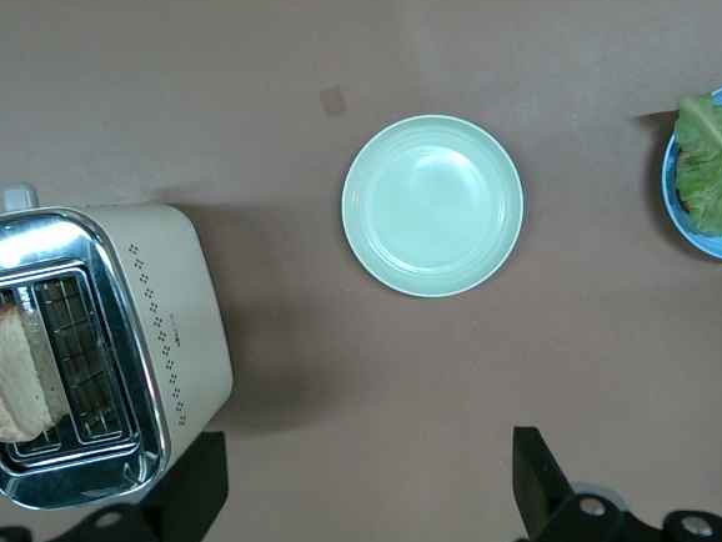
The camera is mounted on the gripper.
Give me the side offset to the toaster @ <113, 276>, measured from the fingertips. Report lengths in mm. For the toaster @ <113, 276>: 220mm to the left.
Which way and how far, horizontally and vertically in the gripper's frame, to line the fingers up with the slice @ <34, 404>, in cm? Go 28.1cm to the left and 7.3cm down.
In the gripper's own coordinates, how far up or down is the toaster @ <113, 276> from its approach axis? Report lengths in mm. It's 27mm up in the gripper's frame.
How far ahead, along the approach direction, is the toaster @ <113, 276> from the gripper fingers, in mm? About 219mm along the axis.
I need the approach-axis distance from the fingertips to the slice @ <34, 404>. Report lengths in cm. 20.8cm forward.
